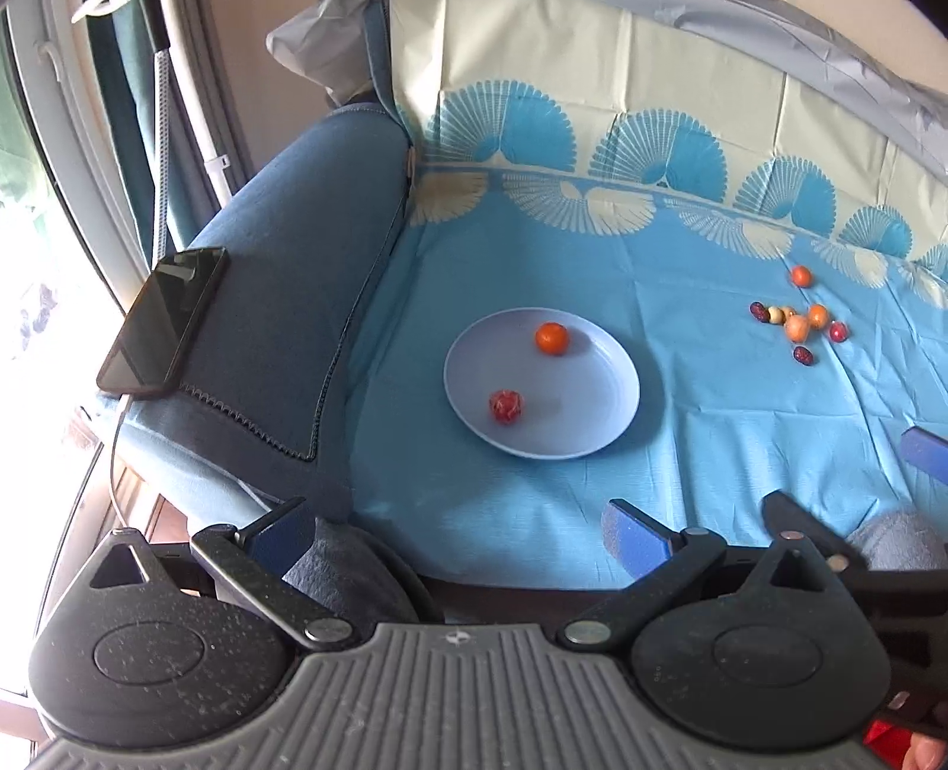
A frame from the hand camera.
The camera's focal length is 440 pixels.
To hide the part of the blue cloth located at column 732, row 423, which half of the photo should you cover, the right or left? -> right
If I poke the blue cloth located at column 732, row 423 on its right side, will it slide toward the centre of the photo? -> yes
